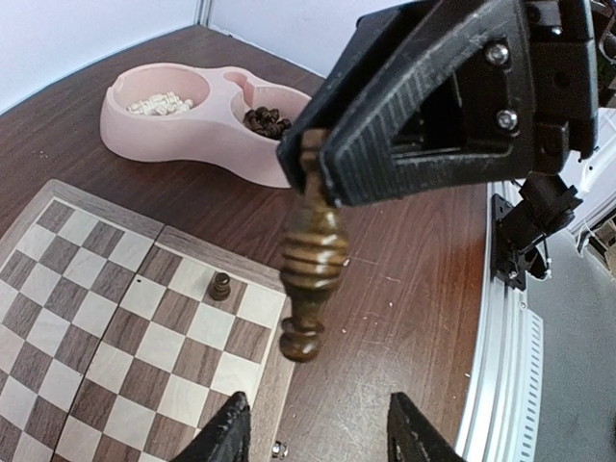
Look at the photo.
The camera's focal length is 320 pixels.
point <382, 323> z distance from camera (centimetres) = 31.2
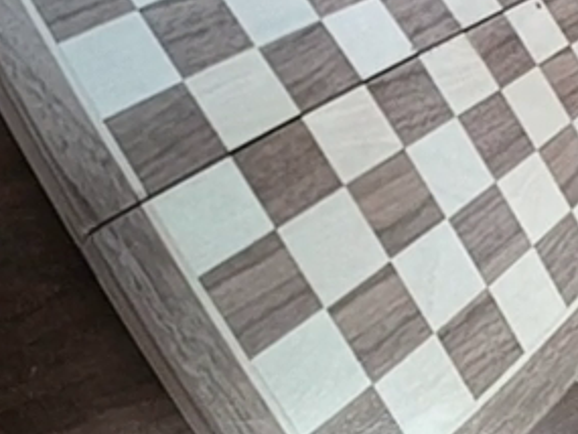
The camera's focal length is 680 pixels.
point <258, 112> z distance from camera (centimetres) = 22.5
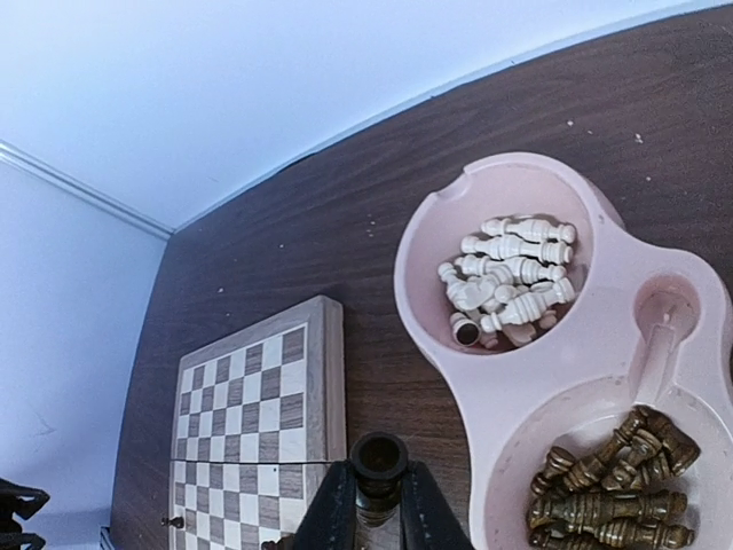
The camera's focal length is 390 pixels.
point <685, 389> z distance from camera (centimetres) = 12.2
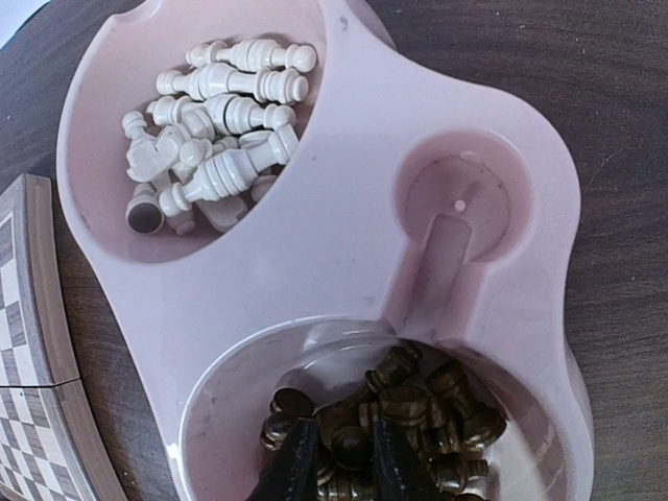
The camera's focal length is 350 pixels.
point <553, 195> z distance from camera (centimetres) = 7.2
